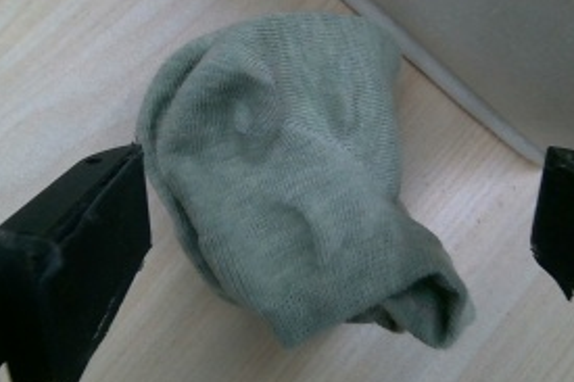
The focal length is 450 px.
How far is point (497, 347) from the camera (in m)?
0.150
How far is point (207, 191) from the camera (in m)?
0.112
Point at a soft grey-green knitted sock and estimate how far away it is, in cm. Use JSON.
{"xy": [268, 134], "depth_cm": 10.0}
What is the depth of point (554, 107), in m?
0.121
